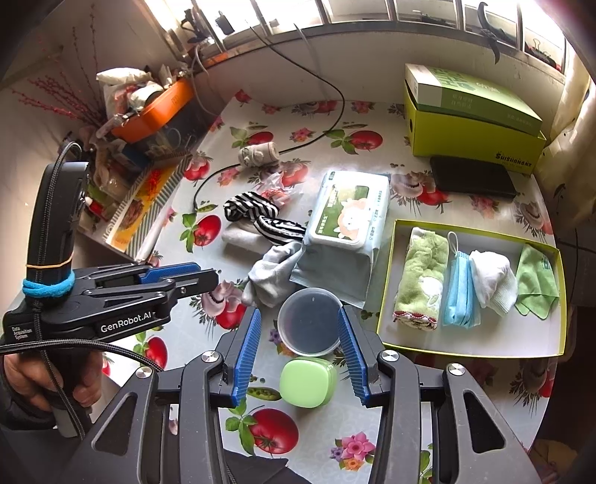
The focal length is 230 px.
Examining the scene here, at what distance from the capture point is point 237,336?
0.095 metres

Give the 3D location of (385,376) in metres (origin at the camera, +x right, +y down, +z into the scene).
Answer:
(0.032, 0.045, 0.071)

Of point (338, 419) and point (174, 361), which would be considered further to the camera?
point (174, 361)

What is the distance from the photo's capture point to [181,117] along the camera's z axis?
0.535 m

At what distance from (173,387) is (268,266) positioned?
214 millimetres

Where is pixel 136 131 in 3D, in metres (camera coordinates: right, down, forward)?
(-0.460, -0.348, 0.466)

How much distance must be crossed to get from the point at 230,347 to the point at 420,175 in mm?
371

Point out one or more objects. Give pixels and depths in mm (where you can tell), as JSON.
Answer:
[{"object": "clear round container", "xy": [308, 322]}, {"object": "green shoebox", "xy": [472, 123], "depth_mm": 236}, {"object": "green towel", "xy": [422, 279], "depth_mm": 219}, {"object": "dark flat case", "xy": [471, 179], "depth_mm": 282}, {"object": "green cloth", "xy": [536, 283]}, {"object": "blue mask", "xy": [459, 290], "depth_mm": 199}]

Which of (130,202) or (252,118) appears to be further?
(130,202)

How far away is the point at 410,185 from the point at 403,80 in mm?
272

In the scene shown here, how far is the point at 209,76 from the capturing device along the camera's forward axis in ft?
1.514

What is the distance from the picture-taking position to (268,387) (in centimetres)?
25.3

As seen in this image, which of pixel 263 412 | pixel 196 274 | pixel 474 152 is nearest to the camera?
pixel 196 274

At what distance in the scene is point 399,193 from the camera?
320mm

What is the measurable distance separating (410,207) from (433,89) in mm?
188

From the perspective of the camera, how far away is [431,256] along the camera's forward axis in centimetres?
22.8

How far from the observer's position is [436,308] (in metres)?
0.206

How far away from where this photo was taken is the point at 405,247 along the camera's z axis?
273 mm
